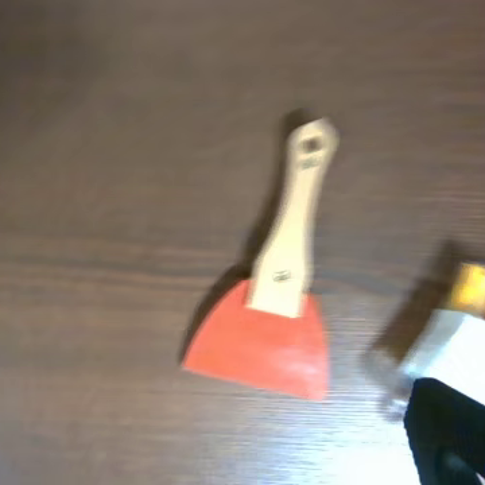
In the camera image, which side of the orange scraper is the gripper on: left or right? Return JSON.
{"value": "left"}
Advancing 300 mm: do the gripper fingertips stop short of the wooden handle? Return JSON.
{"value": false}
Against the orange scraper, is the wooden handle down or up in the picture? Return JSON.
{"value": "up"}
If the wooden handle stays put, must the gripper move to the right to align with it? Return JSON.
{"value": true}
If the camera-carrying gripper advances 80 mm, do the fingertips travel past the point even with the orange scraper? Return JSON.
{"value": false}
